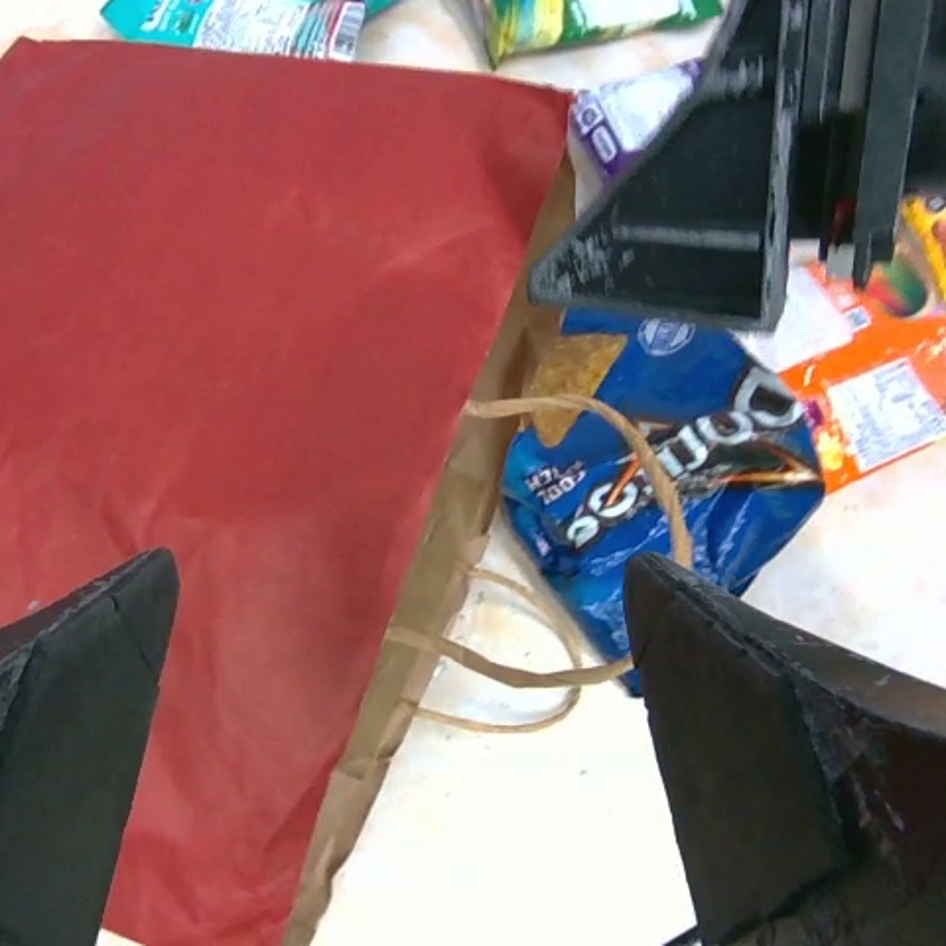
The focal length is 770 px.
Q: Which way, left or right, should you tell someone standing behind the camera and facing the same way to turn so the orange packet at pixel [883, 373] is straight ahead?
A: right
B: left
A: A
Q: To centre the orange packet at pixel [883, 373], which direction would be productive to pan, left or right?
A: right
B: left
A: A
Q: If the photo is rotated 90 degrees clockwise, which ends up farther left: the purple packet at pixel [615, 117] or the orange packet at pixel [883, 373]?
A: the purple packet
B: the orange packet
A: B
